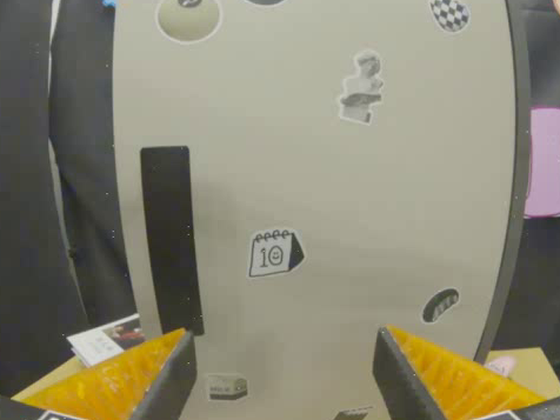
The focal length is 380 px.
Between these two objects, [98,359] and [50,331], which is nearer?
[98,359]

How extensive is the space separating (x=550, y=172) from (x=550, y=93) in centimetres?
22.5

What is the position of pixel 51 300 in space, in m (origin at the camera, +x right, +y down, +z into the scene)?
(-0.720, 0.343, 1.011)

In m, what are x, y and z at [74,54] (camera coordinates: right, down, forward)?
(-0.653, -0.553, 0.974)

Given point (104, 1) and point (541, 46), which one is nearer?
point (541, 46)

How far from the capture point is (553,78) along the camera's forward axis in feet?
2.297

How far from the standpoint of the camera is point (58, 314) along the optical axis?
3.386ft

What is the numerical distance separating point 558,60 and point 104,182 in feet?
4.278

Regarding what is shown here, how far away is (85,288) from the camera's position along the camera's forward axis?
1.123 m

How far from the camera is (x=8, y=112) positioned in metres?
0.867

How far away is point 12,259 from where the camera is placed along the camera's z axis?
0.905 metres

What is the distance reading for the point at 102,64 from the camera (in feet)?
3.168

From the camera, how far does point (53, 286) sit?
3.348ft

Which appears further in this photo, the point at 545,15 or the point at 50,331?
the point at 50,331

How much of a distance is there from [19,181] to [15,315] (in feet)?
1.548

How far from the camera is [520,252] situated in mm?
824

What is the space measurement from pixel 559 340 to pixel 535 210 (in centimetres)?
49.2

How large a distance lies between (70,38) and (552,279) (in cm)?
166.4

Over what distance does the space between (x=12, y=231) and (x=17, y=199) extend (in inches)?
4.28

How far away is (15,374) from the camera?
0.879 m

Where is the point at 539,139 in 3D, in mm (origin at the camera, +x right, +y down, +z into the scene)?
(632, -184, 747)
